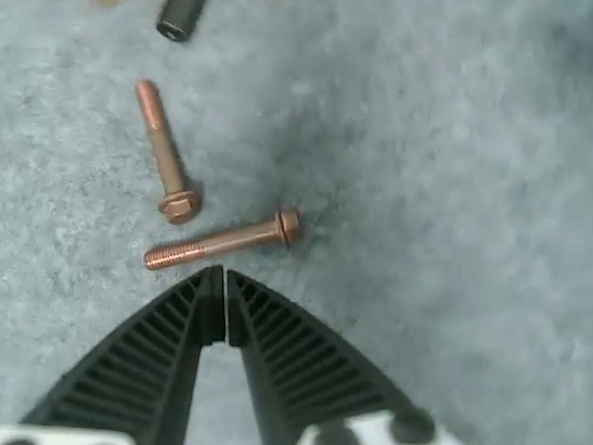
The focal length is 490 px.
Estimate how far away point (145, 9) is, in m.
0.26
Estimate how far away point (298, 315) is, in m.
0.10
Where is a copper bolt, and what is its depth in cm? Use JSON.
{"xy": [283, 229], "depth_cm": 21.7}
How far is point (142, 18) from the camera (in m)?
0.26
